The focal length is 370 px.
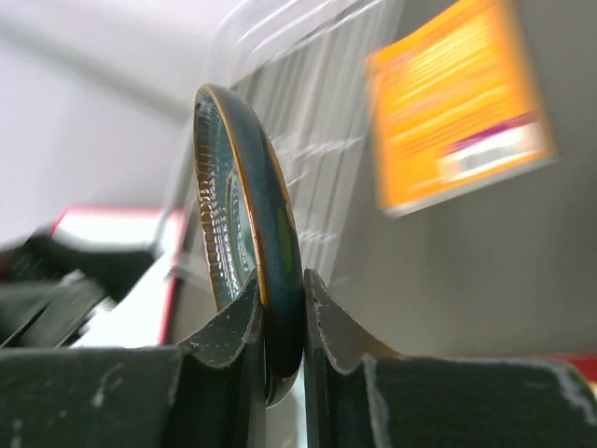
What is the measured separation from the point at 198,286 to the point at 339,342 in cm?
60.8

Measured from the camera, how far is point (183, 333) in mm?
646

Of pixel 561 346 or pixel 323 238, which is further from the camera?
pixel 323 238

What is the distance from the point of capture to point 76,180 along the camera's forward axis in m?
0.82

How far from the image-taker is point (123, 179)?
0.89 metres

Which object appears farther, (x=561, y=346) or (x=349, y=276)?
(x=349, y=276)

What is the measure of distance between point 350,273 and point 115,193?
2.329ft

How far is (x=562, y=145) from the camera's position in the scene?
0.26m

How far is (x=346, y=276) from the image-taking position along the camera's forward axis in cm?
38.9

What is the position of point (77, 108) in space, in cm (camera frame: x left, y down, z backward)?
(51.0, -27.4, -83.6)

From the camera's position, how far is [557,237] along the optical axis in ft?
0.82

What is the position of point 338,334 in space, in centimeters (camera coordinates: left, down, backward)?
(-0.9, 2.4, -8.3)

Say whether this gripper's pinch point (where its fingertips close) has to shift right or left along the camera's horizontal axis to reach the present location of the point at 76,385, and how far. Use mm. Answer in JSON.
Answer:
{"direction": "left", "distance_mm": 16}

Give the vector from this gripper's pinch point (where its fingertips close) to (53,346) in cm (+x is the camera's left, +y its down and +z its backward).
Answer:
(16.1, 6.0, -9.3)

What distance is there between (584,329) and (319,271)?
0.825ft

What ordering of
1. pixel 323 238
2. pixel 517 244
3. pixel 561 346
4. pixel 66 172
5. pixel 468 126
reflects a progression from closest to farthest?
pixel 561 346
pixel 517 244
pixel 468 126
pixel 323 238
pixel 66 172

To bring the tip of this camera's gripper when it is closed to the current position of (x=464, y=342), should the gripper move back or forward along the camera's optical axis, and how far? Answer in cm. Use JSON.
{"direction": "forward", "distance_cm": 13.0}

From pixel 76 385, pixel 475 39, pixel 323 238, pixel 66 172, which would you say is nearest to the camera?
pixel 76 385

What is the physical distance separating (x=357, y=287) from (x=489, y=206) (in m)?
0.15

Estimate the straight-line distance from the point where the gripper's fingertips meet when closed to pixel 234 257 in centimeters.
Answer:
7.9

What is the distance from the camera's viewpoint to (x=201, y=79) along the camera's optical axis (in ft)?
2.54

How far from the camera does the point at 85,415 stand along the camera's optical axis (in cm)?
3.1

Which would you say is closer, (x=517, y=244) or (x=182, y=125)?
(x=517, y=244)

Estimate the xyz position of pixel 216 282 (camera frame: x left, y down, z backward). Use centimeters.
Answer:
(5.1, 3.5, -23.0)

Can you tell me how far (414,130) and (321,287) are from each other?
0.28 meters

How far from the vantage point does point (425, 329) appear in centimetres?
30.5

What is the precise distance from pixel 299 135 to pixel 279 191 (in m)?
0.44
